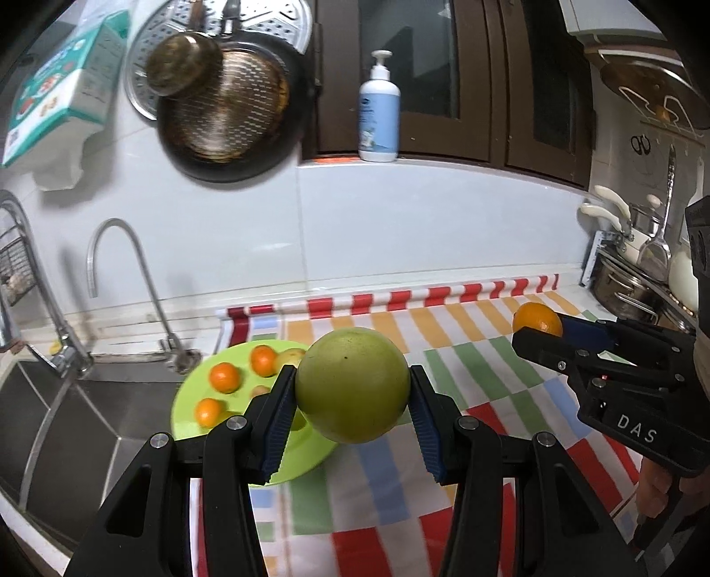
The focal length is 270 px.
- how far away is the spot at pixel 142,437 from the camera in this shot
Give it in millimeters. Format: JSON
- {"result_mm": 255}
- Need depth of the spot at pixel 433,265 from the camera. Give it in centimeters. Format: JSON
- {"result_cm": 47.2}
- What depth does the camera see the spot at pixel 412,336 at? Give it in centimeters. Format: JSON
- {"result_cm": 41.7}
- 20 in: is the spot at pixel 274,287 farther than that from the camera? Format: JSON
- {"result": false}
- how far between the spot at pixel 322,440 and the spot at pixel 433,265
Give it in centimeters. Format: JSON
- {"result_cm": 34.9}
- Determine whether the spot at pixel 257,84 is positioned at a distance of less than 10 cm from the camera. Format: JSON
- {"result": false}
